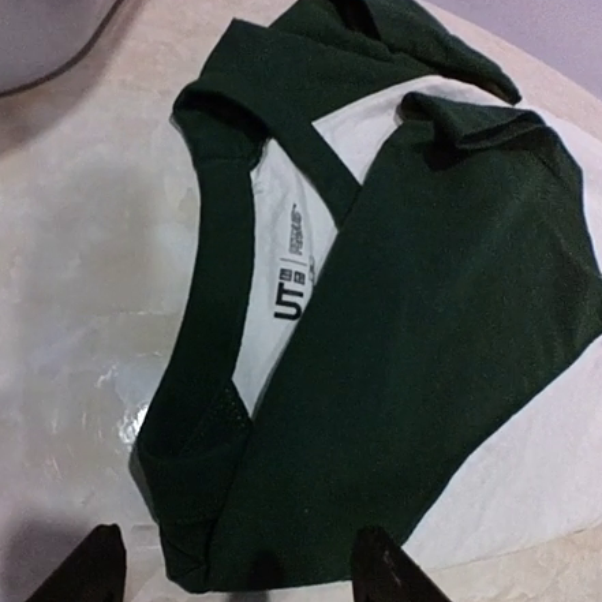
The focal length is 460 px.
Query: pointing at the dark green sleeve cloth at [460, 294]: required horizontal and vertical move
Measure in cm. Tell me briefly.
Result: Translate 10.8 cm to the right and 0.8 cm up.
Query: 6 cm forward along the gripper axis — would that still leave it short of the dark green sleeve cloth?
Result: Yes
